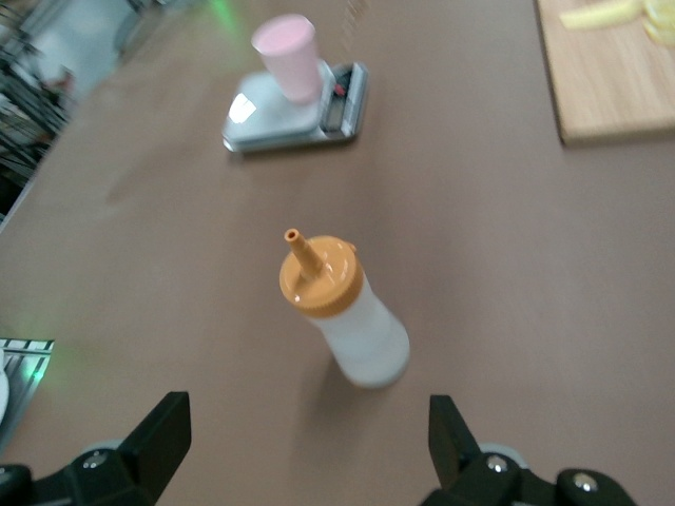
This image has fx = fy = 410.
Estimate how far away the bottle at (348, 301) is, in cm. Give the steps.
True size ≈ 4.7 cm
Edges: (312, 323), (370, 288)
Size in pixels = √((370 − 312)² + (323 − 288)²) = 68 px
Distance = focal length × true size / size in pixels = 410 × 4.7 / 68 = 28.3 cm
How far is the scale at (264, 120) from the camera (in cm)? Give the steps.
True size ≈ 20.2 cm
Edges: (229, 113), (364, 97)
Size in pixels = √((364 − 229)² + (113 − 97)²) = 136 px
Distance = focal length × true size / size in pixels = 410 × 20.2 / 136 = 60.9 cm
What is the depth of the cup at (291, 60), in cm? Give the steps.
True size ≈ 6.7 cm
Edges: (271, 73), (316, 45)
Size in pixels = √((316 − 271)² + (73 − 45)²) = 53 px
Distance = focal length × true size / size in pixels = 410 × 6.7 / 53 = 51.8 cm
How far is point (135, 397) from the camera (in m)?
0.443
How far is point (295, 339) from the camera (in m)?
0.421
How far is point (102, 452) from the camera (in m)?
0.109
